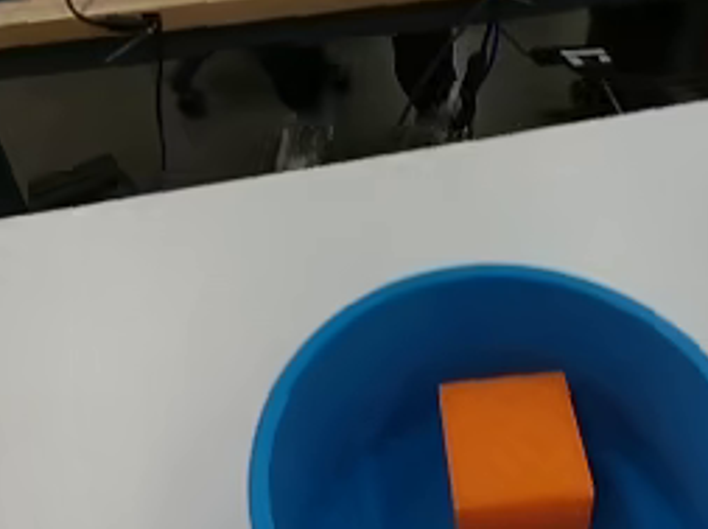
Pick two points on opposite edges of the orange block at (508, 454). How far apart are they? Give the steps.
Physical size ≈ 5.1 cm
Edges: (448, 460), (584, 448)
Apparent size = √((584 - 448)² + (460 - 448)²) = 137 px
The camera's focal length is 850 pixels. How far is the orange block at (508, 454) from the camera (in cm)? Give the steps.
Distance from the camera = focal length · physical size / apparent size = 850 · 5.1 / 137 = 31.6 cm
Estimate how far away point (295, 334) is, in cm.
44.1
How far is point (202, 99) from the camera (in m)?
2.209
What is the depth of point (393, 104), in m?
2.069
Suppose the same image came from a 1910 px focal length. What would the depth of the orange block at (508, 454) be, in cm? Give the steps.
Distance from the camera = focal length · physical size / apparent size = 1910 · 5.1 / 137 = 71.1 cm
